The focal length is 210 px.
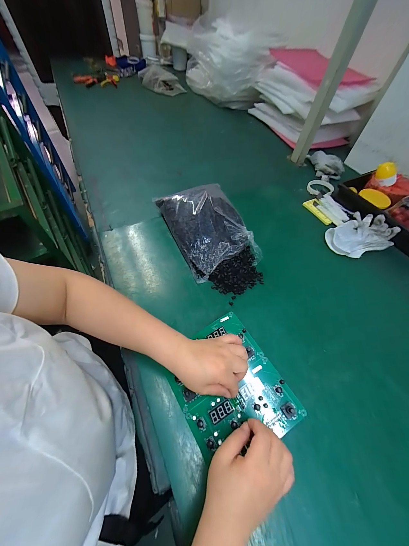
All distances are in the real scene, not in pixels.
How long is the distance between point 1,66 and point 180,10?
1.324 metres

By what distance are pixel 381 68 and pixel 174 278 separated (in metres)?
1.175

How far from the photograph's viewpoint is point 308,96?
81.6 cm

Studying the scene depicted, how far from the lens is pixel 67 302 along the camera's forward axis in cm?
30.8

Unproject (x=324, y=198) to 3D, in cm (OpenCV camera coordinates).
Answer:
(39.9, -24.6, 68.3)

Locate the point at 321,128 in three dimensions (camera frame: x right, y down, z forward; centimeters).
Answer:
(49.3, -61.1, 87.1)

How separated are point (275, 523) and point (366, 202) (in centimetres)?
80.2

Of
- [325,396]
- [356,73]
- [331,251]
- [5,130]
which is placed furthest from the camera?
[356,73]

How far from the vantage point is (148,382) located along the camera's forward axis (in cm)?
36.4

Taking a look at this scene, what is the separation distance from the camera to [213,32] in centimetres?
124.9

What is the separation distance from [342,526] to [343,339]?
0.285 m

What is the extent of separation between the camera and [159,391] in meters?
0.357

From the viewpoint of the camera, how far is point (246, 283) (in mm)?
481

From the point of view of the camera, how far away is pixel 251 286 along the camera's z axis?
19.20 inches

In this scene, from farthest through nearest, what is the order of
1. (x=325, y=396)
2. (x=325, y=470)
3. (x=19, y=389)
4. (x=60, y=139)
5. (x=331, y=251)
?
(x=60, y=139) > (x=331, y=251) > (x=325, y=396) > (x=325, y=470) > (x=19, y=389)

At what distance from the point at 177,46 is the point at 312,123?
1468 millimetres

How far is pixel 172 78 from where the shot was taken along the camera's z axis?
1.184 meters

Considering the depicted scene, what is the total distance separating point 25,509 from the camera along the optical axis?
15.2 centimetres

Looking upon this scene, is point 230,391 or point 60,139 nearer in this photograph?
point 230,391

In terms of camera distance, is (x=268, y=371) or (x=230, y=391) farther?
(x=268, y=371)

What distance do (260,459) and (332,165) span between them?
91.2 centimetres

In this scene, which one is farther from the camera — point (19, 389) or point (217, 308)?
point (217, 308)

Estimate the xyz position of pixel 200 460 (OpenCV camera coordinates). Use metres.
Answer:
(-0.006, 0.279, 0.307)
